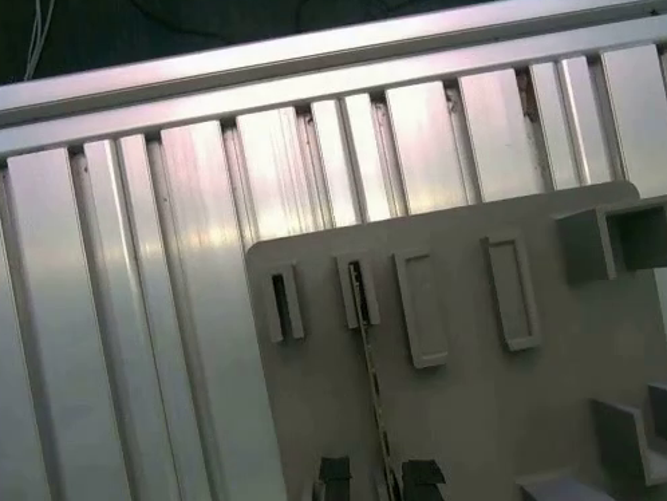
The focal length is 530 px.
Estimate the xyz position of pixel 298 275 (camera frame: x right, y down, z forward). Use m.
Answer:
(-0.018, 0.013, 0.267)

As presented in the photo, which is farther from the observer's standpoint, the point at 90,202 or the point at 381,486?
the point at 90,202

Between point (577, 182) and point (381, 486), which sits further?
point (577, 182)

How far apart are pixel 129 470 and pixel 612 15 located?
0.354 m

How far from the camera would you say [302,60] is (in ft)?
0.928

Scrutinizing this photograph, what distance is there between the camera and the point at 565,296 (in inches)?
10.56

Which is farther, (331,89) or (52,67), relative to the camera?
(52,67)

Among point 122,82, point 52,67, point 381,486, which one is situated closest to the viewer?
point 381,486

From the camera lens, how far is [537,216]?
271 millimetres

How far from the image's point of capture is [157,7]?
1125mm

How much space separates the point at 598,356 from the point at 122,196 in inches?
10.20

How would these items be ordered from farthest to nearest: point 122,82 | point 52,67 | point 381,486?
point 52,67 → point 122,82 → point 381,486

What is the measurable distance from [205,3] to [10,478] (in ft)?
3.516

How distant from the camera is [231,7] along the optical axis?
1.127m

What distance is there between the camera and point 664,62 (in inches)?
11.48

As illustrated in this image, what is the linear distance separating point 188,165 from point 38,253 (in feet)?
0.293

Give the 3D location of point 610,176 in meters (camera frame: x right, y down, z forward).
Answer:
(0.148, -0.040, 0.282)

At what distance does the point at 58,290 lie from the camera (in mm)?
273

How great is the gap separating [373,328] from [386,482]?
7.6cm

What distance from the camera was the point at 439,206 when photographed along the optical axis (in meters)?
0.278

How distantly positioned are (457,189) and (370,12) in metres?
0.972

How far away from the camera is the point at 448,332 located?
26.5cm

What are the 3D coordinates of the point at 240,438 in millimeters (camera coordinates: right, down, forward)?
(-48, 96, 267)
